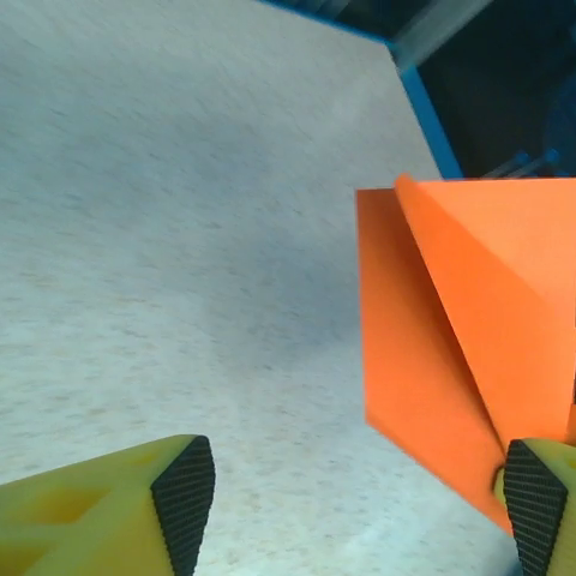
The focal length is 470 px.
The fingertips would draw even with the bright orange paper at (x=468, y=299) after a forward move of 4 inches.
